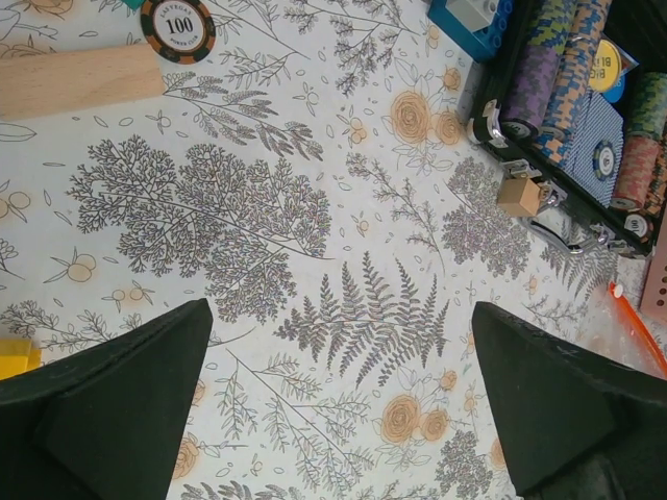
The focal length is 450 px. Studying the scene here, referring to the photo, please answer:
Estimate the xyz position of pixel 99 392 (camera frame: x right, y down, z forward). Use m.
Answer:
(-0.044, 0.027, 0.084)

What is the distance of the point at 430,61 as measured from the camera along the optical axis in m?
0.349

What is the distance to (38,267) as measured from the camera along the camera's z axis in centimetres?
22.6

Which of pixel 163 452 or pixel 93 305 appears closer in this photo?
pixel 163 452

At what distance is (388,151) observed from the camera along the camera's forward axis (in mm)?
333

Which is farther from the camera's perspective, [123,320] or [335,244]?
[335,244]

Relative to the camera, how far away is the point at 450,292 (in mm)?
376

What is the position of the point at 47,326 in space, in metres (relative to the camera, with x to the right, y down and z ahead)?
(-0.146, 0.039, 0.230)

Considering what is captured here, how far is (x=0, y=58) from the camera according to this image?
0.696 feet

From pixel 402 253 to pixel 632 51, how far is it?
346 millimetres

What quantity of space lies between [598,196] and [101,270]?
0.439 m

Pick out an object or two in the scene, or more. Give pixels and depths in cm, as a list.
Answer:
- small yellow block (2,359): 19.8 cm

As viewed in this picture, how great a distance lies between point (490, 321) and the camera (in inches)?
5.17

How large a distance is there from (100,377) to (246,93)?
8.86 inches

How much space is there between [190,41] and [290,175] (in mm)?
95

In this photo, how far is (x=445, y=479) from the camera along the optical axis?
15.30 inches

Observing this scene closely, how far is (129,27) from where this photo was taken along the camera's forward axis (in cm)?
23.9

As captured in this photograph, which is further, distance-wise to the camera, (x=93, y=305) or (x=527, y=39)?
(x=527, y=39)
